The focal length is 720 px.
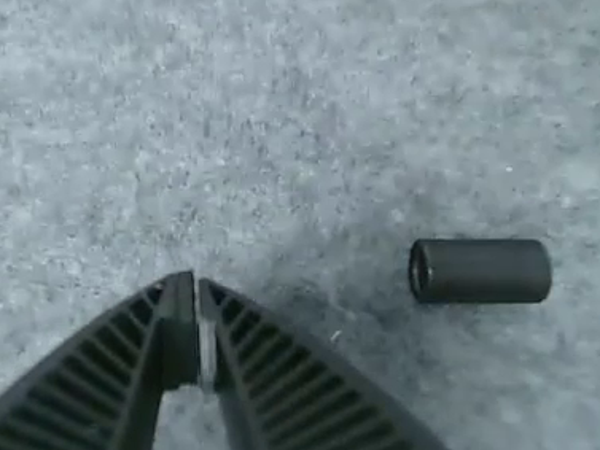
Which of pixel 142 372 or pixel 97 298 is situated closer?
pixel 142 372

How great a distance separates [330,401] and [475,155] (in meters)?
0.15

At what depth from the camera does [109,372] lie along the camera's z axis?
0.330 feet

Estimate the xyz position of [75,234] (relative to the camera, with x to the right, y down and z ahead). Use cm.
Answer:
(-6.7, 0.3, 20.9)

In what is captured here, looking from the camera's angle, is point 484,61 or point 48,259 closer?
point 48,259

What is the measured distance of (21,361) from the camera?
0.629ft

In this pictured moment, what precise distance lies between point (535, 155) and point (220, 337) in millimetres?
158

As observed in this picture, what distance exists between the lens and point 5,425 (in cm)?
8.6

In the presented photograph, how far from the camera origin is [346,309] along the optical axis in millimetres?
208

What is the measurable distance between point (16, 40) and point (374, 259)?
0.14 metres

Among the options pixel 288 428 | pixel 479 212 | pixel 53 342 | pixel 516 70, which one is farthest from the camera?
pixel 516 70

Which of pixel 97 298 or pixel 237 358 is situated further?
pixel 97 298

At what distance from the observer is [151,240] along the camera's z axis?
21.1 cm

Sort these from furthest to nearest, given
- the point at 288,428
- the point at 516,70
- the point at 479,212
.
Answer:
the point at 516,70 → the point at 479,212 → the point at 288,428

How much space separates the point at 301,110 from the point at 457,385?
0.320ft

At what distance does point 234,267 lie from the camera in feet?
0.69

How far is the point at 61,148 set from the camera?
221 millimetres

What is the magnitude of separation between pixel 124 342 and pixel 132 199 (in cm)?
11.3

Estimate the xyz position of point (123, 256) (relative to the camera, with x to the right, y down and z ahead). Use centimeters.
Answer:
(-5.2, 0.9, 20.8)

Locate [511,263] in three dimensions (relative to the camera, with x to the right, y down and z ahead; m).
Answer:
(0.057, 0.010, 0.203)

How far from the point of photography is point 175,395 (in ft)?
0.63

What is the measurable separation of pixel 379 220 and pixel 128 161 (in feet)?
0.26

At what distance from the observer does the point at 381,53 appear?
252 millimetres
